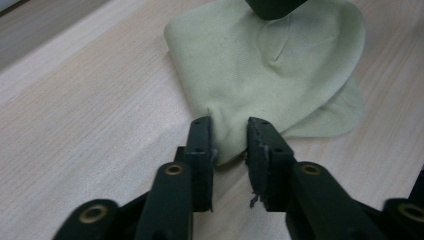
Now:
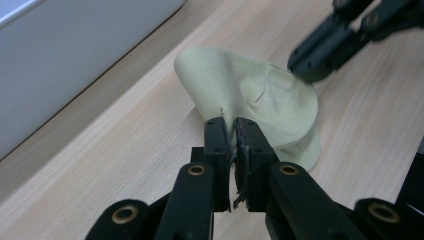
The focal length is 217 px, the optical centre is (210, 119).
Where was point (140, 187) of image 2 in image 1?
[52, 191]
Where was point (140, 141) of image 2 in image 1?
[61, 120]
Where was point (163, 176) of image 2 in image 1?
[91, 176]
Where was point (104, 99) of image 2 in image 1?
[9, 49]
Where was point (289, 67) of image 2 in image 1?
moved
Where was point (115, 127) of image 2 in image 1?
[22, 95]
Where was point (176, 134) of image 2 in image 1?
[118, 114]
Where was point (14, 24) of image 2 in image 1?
out of view
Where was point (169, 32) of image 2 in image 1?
out of view
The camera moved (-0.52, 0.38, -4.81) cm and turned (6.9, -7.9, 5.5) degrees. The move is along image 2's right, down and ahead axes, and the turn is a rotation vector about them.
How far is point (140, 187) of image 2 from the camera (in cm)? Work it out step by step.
In image 1: (52, 191)
Lens distortion: small
Corrected for the turn = (52, 191) rotated by (-6.9, 7.9, -5.5) degrees = (96, 227)
Disparity in x = 96 − 140 = -44 px
Pixels from centre = 96 − 210 = -114 px
Depth = (focal length × move right − pixels from centre × move ahead) ÷ disparity = (217 × (-0.52) − (-114) × (-4.81)) ÷ (-44) = (-112.84 − 548.34) ÷ (-44) = -661.18 ÷ (-44) = 15.0 cm
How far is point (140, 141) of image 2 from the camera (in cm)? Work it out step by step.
In image 1: (61, 120)
Lens distortion: small
Corrected for the turn = (61, 120) rotated by (-6.9, 7.9, -5.5) degrees = (102, 157)
Disparity in x = 102 − 140 = -38 px
Pixels from centre = 102 − 210 = -108 px
Depth = (focal length × move right − pixels from centre × move ahead) ÷ disparity = (217 × (-0.52) − (-108) × (-4.81)) ÷ (-38) = (-112.84 − 519.48) ÷ (-38) = -632.32 ÷ (-38) = 16.6 cm
